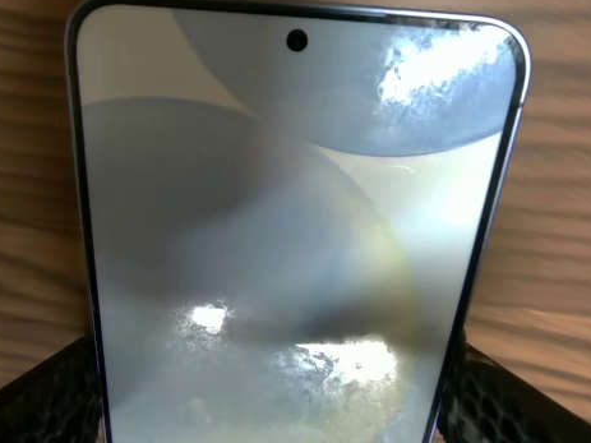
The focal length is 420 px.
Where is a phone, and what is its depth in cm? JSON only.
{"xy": [296, 128], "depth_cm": 7.1}
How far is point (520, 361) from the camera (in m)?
0.103
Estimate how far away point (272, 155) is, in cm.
7.2
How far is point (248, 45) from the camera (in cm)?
6.6
